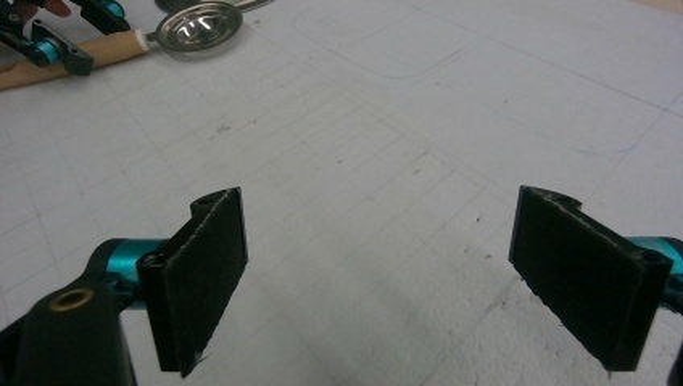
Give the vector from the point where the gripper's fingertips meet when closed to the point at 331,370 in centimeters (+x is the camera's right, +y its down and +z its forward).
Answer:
(-1.3, 6.2, 2.2)

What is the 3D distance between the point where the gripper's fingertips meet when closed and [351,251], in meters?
0.058

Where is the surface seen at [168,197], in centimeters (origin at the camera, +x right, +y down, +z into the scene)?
(-9.6, 0.2, 19.5)

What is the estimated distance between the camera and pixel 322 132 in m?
0.219

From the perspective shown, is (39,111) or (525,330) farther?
(39,111)

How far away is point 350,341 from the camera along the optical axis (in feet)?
0.461

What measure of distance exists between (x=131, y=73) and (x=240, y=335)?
24.1 cm

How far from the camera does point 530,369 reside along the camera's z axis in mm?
130

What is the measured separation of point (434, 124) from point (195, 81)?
7.08 inches

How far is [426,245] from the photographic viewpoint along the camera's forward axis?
16.6cm

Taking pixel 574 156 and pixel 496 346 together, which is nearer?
pixel 496 346

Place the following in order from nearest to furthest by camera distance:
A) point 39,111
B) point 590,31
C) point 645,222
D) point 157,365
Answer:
1. point 157,365
2. point 645,222
3. point 39,111
4. point 590,31

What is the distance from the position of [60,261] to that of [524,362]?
21.5cm

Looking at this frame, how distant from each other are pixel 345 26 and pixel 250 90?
0.112m

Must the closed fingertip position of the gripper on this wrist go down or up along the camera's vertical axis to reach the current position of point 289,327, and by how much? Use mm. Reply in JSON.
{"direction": "down", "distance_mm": 50}

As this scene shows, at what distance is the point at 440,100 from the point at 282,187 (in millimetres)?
121

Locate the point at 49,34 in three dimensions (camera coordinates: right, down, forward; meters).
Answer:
(-0.212, -0.115, 0.252)

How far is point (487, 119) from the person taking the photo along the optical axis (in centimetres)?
21.8

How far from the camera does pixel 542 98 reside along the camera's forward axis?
227mm

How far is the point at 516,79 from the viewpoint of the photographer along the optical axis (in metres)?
0.241

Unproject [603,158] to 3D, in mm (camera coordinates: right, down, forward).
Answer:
(145, -19, 192)

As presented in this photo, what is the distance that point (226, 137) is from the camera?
0.731 ft

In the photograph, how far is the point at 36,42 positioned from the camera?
0.817 ft

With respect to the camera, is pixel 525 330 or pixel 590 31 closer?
pixel 525 330

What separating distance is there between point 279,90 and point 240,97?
0.028 m

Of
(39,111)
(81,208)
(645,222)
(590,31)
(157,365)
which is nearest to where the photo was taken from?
(157,365)

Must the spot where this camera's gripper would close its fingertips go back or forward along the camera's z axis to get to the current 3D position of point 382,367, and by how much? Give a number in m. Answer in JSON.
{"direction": "forward", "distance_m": 0.022}
